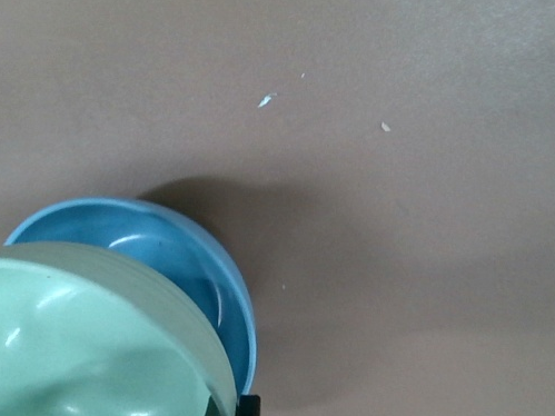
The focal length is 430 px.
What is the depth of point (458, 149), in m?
0.203
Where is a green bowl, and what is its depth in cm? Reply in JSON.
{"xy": [56, 357], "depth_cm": 19.0}
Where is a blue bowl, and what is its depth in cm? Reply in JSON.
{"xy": [142, 229], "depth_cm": 23.2}
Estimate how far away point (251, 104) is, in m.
0.214
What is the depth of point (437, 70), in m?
0.194
